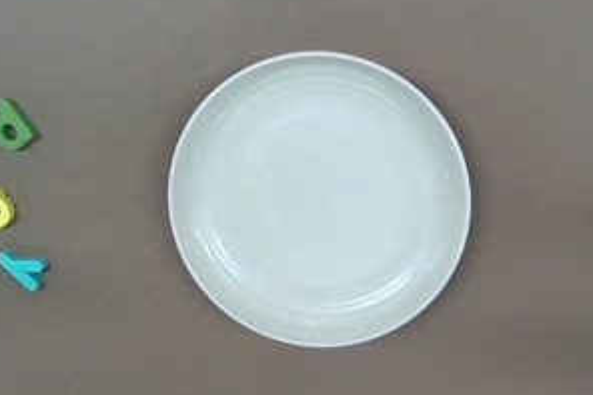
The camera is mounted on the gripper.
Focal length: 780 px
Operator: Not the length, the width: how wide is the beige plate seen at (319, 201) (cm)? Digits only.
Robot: 19.9
